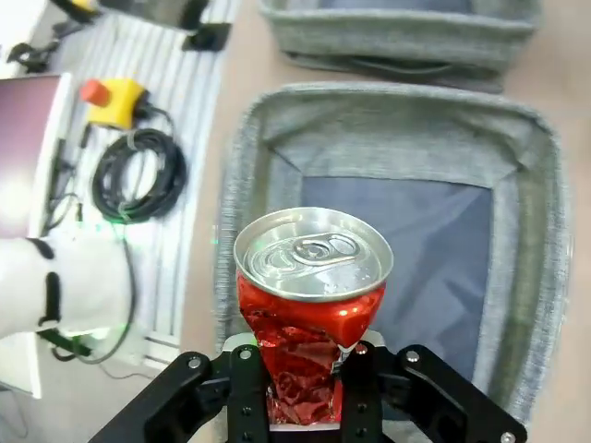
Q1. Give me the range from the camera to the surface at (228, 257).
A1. 0.209 m

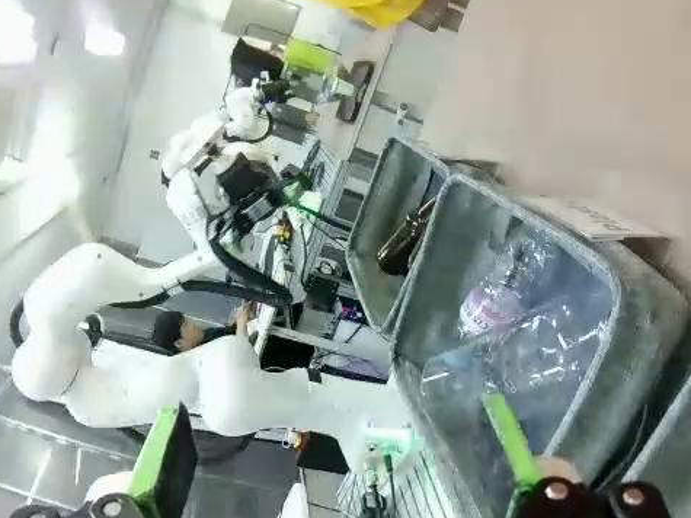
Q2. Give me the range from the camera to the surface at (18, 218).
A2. 3.015 m

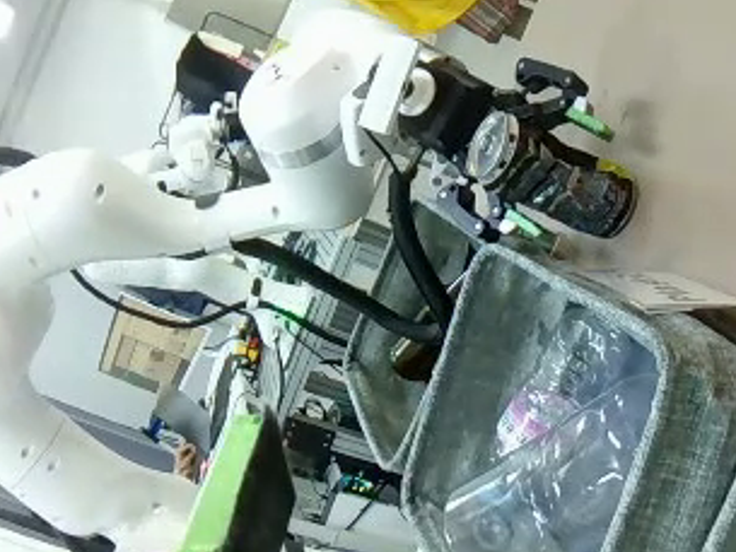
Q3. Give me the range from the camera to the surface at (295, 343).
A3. 2.371 m

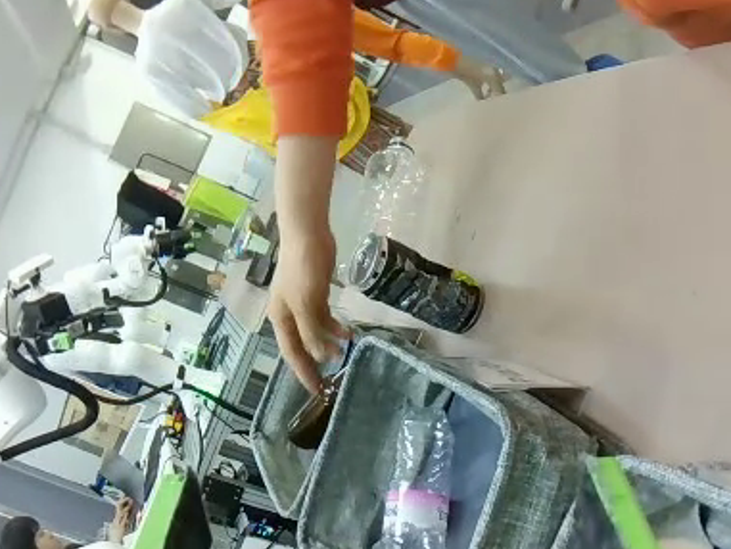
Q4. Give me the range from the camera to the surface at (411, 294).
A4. 0.656 m

